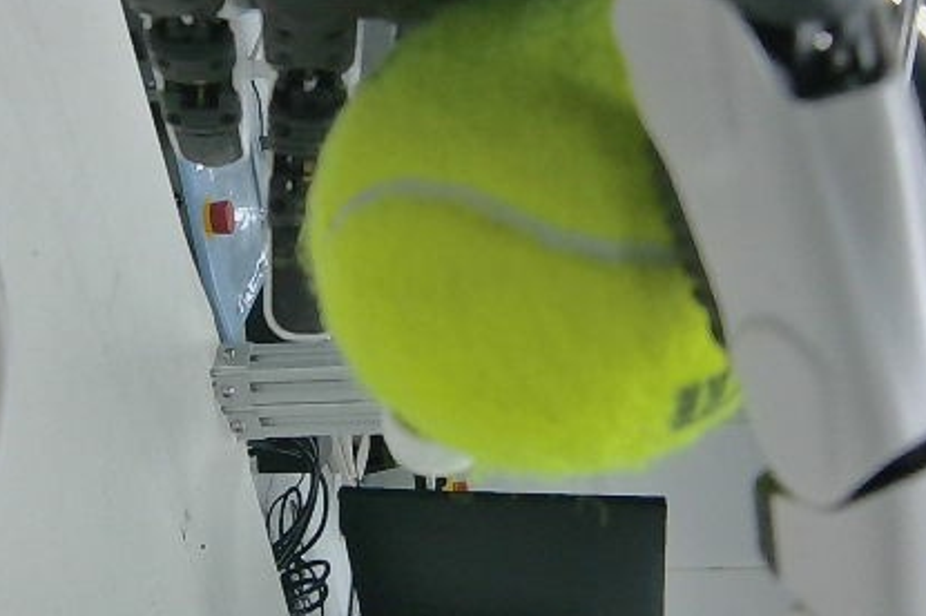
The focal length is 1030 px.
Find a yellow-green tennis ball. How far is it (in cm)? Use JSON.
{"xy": [503, 282], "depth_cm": 10.2}
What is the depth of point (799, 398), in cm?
8.3
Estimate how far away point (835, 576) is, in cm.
9.3
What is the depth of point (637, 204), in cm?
9.8
